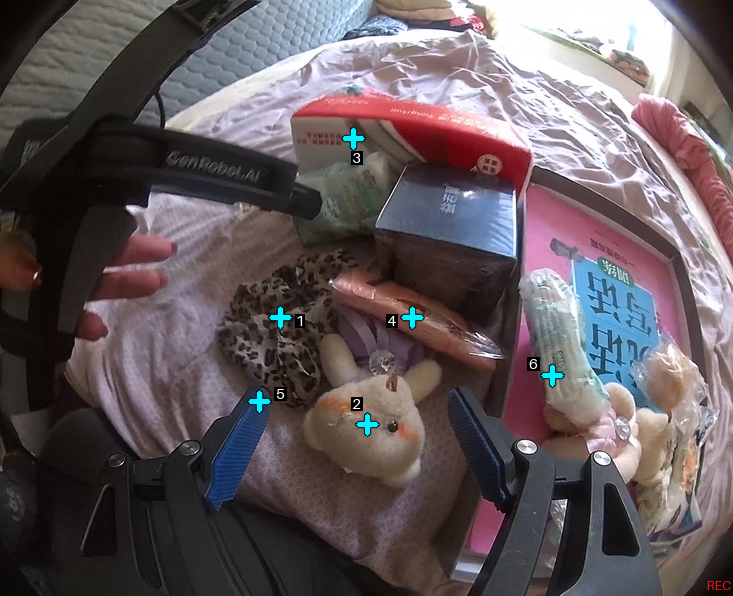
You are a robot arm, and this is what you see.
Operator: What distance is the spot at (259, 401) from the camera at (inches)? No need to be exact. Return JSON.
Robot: {"result_in": 4}
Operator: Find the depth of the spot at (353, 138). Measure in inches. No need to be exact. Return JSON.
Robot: {"result_in": 7}
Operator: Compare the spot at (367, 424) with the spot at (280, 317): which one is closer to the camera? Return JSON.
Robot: {"result": "spot at (367, 424)"}
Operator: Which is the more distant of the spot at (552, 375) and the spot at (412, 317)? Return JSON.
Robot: {"result": "spot at (412, 317)"}
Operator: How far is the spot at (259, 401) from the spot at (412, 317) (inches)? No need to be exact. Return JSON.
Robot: {"result_in": 3}
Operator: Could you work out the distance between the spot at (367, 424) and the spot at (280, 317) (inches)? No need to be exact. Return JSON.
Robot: {"result_in": 3}
